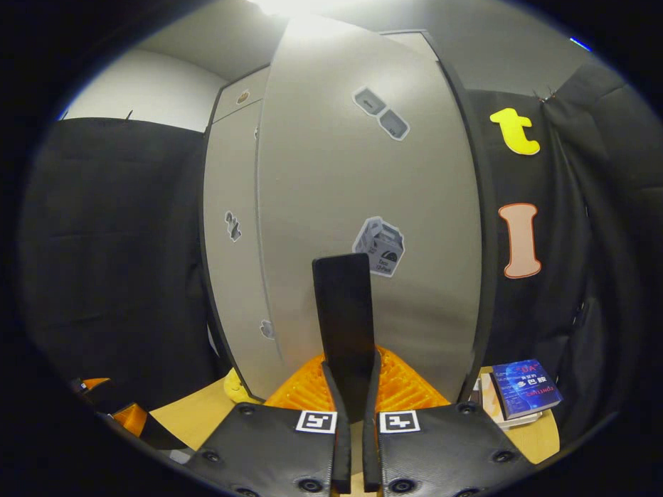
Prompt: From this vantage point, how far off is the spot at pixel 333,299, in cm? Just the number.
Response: 10.8

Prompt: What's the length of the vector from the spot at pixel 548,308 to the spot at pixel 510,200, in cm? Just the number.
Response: 15.1

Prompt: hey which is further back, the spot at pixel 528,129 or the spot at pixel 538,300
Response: spot at pixel 538,300

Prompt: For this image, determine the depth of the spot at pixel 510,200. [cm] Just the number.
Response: 17.3

